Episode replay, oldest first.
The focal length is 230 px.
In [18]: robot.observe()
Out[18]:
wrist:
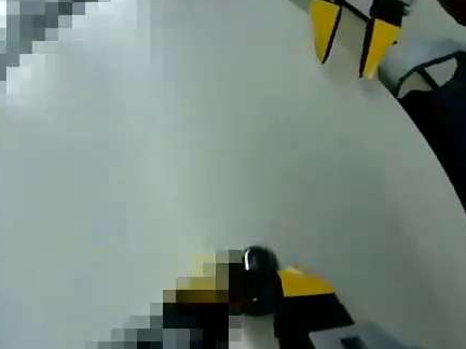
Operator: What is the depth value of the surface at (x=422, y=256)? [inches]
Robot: 4
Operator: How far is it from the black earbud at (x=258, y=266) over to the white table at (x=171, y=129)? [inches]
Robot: 5
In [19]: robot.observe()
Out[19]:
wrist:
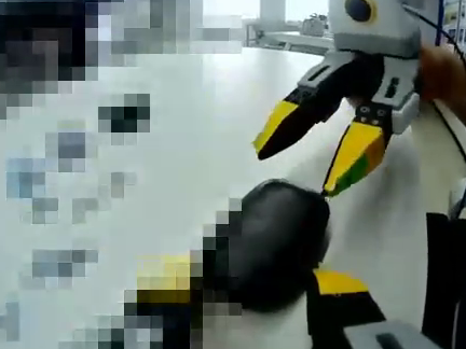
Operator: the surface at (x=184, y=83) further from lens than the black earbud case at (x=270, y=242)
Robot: Yes.
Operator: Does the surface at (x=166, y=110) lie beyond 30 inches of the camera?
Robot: No.
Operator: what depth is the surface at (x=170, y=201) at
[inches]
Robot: 7
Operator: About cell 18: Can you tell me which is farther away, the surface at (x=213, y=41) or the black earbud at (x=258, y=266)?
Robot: surface at (x=213, y=41)
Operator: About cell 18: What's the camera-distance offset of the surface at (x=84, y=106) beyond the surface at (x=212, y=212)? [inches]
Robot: 2
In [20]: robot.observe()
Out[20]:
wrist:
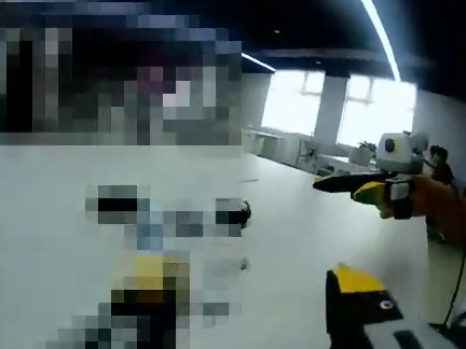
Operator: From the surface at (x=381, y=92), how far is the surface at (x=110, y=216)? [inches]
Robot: 195
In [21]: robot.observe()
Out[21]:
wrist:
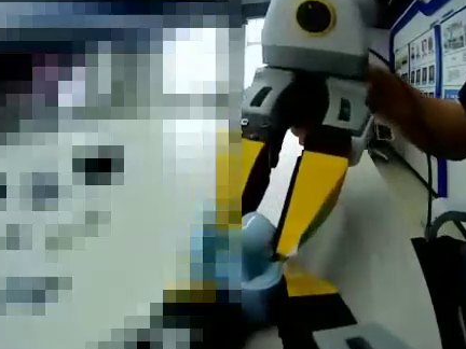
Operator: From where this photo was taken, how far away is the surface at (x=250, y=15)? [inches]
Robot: 154
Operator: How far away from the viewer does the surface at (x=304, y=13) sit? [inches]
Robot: 4
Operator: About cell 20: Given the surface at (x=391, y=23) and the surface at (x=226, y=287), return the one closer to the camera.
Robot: surface at (x=226, y=287)
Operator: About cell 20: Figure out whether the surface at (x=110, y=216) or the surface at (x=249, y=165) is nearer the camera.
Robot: surface at (x=110, y=216)
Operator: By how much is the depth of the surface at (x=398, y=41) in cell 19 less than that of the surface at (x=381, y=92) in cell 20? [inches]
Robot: 141
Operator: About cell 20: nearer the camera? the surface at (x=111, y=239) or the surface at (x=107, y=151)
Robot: surface at (x=111, y=239)
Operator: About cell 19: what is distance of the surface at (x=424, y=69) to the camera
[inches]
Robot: 6
